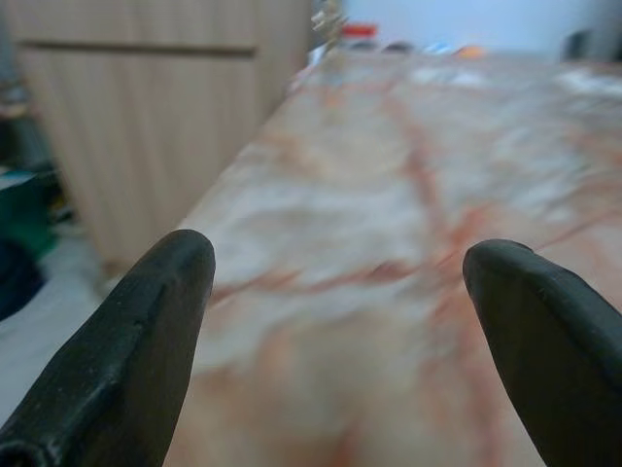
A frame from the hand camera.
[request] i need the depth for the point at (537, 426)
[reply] Around 0.074 meters.
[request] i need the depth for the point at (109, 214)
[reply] Around 1.067 meters.
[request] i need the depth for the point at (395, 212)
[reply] Around 0.242 meters.
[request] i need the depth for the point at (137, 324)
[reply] Around 0.063 meters.
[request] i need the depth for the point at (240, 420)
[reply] Around 0.127 meters.
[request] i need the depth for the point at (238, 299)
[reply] Around 0.174 meters.
